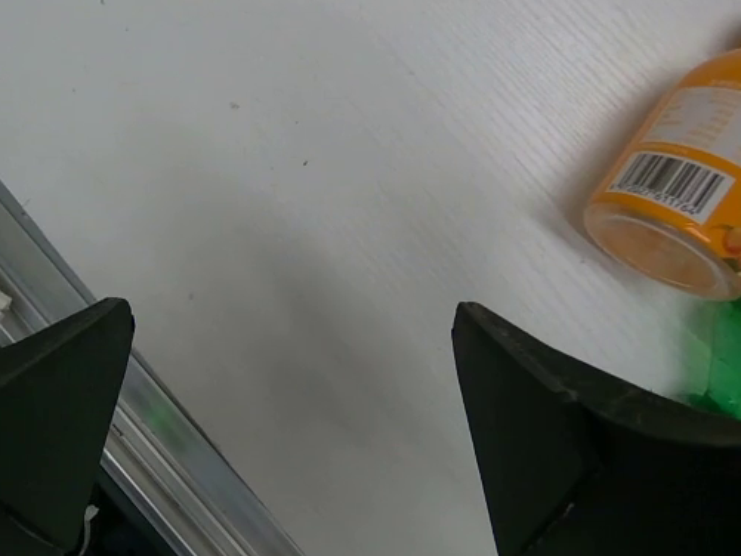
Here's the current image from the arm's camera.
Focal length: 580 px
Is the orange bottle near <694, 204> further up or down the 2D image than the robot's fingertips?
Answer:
up
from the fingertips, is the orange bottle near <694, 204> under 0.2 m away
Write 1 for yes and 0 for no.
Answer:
1
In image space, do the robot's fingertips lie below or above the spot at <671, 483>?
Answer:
above
